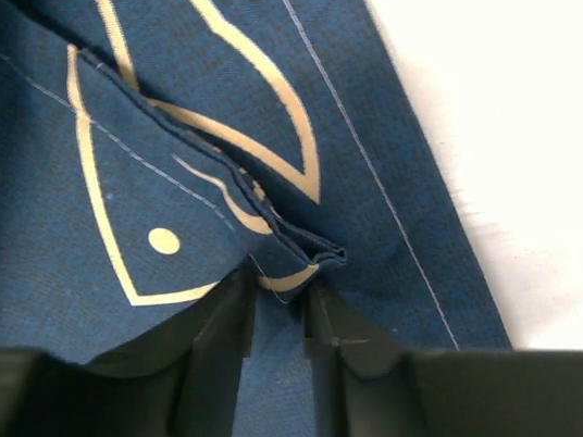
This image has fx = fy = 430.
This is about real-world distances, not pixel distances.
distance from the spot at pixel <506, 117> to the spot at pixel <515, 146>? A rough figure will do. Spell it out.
Nine millimetres
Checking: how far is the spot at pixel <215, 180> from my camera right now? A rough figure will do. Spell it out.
One hundred thirty millimetres
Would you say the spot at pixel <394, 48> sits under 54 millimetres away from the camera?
No
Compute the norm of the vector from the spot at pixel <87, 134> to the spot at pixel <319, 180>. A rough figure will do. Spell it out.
Seventy-three millimetres
